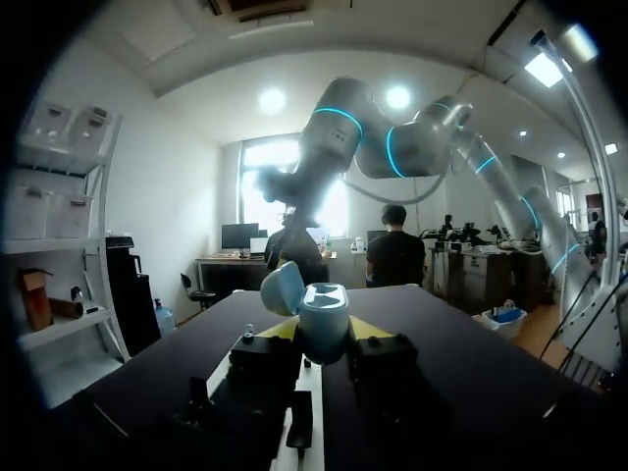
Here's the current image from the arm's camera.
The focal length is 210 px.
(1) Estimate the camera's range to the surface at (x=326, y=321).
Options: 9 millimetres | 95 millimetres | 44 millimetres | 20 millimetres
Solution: 95 millimetres
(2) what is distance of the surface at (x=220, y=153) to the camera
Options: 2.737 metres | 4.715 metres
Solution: 2.737 metres
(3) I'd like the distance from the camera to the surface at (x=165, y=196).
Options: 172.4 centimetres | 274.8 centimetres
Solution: 172.4 centimetres
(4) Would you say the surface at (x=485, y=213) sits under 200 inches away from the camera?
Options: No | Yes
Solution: Yes
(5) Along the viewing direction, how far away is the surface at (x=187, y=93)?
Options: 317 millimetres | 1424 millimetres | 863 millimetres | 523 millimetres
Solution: 1424 millimetres
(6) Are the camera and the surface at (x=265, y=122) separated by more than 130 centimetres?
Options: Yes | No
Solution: Yes
